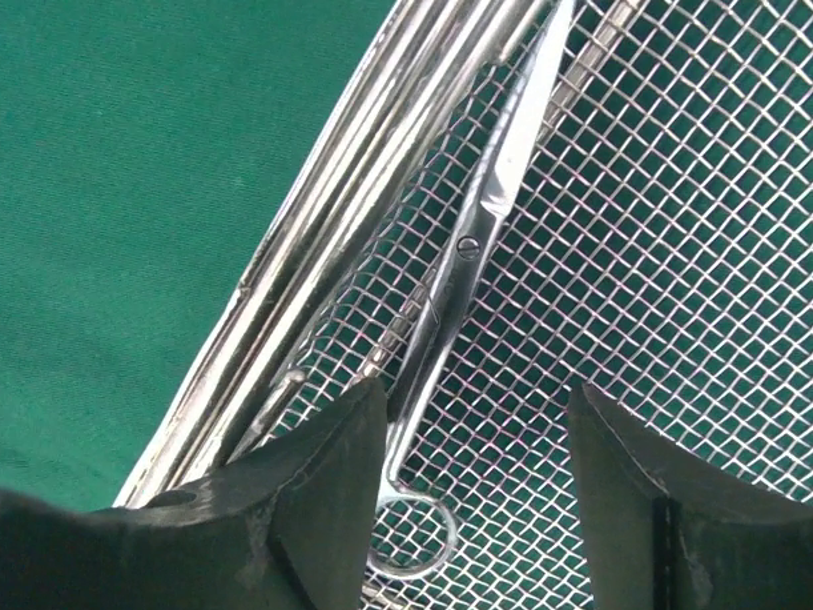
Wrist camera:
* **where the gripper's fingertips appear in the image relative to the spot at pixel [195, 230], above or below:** below
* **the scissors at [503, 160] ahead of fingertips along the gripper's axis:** 3.0 cm
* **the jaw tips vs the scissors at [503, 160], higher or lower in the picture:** lower
